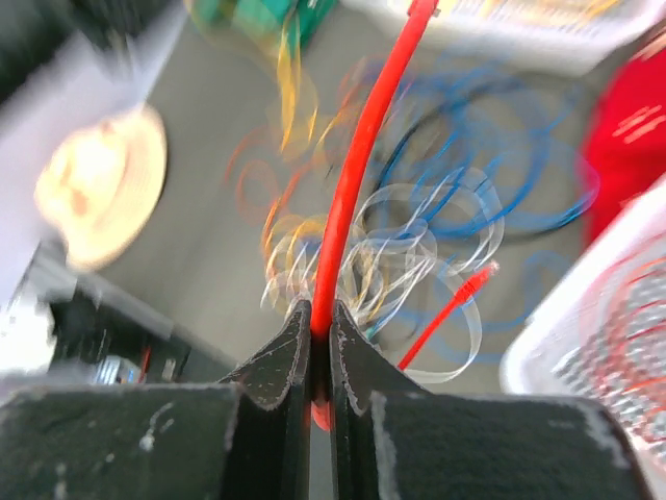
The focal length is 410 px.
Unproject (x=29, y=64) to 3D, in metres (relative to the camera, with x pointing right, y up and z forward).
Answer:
(-0.188, 0.117, 0.250)

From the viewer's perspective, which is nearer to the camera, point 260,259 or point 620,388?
point 620,388

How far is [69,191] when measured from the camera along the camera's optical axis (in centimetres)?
68.7

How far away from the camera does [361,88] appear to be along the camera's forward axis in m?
0.59

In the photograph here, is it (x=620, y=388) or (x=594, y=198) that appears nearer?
(x=620, y=388)

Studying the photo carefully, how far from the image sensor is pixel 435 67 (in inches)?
21.84

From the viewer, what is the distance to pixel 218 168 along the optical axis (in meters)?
0.65

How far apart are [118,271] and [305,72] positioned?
17.49 inches

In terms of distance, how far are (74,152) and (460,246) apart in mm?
653

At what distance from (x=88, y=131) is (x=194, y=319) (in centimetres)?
43.5

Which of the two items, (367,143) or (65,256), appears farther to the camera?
(65,256)

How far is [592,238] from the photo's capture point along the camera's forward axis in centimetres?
41.8

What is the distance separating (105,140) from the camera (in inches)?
27.58

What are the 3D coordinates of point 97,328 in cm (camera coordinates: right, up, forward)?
(-29.7, -9.5, 50.9)

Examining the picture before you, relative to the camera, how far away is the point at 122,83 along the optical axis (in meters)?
0.77

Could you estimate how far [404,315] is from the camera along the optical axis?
486mm

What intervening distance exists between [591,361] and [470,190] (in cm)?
22.5
